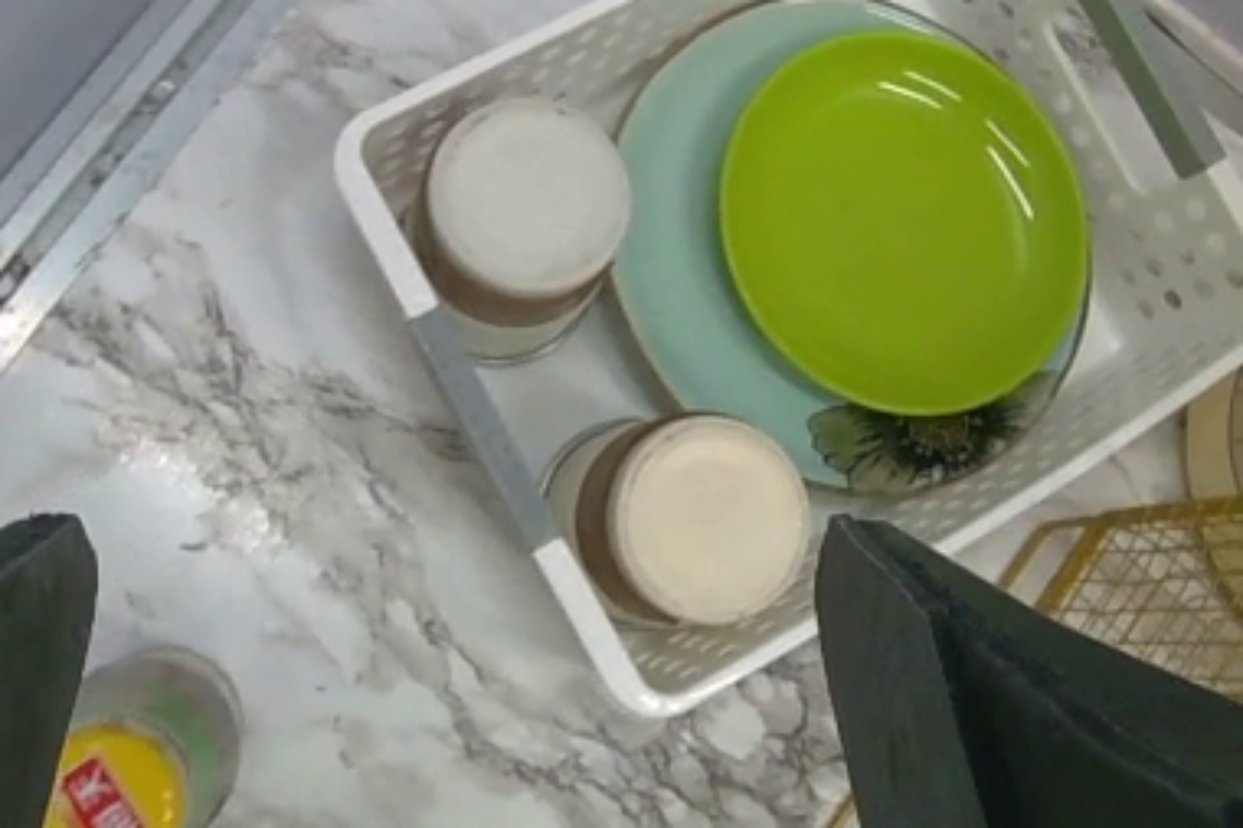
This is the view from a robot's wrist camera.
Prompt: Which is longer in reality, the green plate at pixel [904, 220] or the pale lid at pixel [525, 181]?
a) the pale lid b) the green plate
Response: b

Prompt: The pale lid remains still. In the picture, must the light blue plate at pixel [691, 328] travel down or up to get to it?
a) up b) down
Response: a

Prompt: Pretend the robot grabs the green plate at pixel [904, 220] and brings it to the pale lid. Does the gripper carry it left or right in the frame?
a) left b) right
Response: a

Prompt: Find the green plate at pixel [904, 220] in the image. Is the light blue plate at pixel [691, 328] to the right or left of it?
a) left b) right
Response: a

